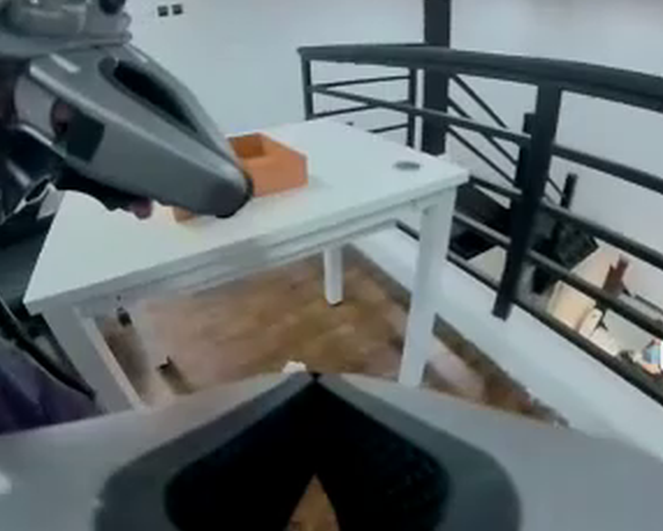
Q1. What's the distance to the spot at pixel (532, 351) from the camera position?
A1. The depth is 120 cm.

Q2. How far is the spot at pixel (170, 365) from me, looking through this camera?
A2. Somewhere near 138 cm.

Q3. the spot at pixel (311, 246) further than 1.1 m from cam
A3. No.

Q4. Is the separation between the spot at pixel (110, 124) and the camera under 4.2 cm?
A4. No.

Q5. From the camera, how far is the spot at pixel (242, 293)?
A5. 171 cm, roughly.

